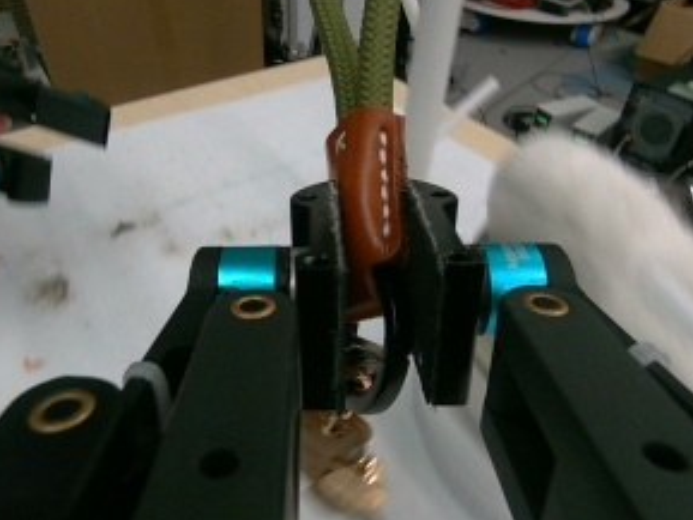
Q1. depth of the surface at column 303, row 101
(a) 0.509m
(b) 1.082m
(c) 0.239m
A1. (a) 0.509m

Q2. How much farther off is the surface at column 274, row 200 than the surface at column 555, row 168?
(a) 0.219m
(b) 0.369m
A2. (a) 0.219m

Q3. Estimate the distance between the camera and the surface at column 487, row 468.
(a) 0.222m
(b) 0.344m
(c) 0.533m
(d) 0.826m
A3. (a) 0.222m

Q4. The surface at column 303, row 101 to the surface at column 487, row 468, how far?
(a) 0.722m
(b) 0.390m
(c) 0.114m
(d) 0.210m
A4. (b) 0.390m

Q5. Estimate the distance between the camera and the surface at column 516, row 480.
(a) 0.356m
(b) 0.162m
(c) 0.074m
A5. (c) 0.074m

